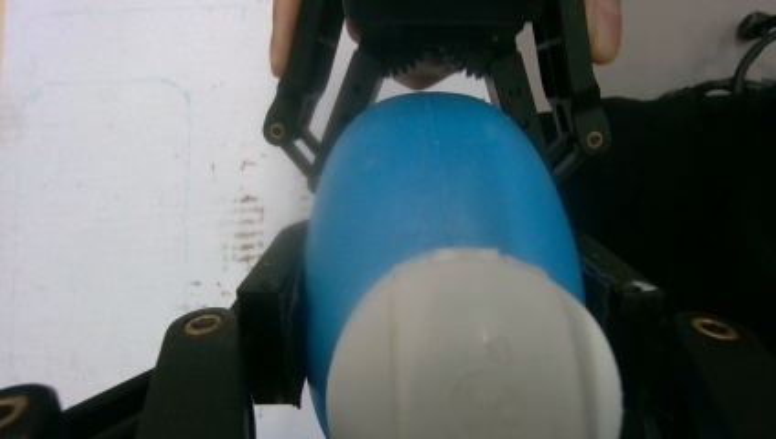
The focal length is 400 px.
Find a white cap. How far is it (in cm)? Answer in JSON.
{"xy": [473, 361], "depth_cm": 5.5}
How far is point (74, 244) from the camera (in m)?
0.388
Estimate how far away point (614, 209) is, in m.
0.440
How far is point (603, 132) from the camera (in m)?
0.126
